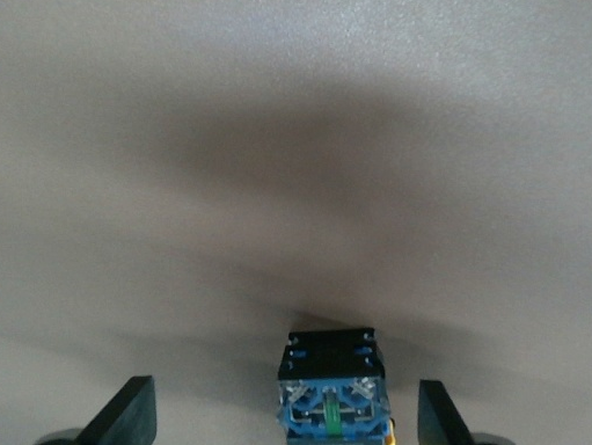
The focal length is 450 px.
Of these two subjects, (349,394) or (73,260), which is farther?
(73,260)

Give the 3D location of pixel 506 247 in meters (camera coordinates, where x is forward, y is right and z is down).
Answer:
(0.148, 0.072, 0.008)

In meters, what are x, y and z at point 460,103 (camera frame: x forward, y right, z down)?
(0.136, 0.051, -0.037)

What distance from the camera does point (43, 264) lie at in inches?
6.55

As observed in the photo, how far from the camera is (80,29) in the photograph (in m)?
0.140

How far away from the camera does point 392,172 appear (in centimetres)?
14.4

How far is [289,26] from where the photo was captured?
134mm

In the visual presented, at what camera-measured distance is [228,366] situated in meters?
0.173

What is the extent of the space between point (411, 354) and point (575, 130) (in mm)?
94

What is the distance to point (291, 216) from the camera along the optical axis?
0.499 ft

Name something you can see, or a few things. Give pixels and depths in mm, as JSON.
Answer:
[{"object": "yellow button", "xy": [333, 393], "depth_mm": 140}]

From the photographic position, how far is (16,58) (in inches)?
5.69

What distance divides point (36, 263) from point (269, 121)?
0.100 m

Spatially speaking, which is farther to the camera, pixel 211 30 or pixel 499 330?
pixel 499 330

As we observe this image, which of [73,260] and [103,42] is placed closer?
[103,42]

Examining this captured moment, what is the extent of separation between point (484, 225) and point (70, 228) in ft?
0.469

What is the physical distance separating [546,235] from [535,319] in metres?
0.032

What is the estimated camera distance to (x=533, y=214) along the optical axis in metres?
0.144
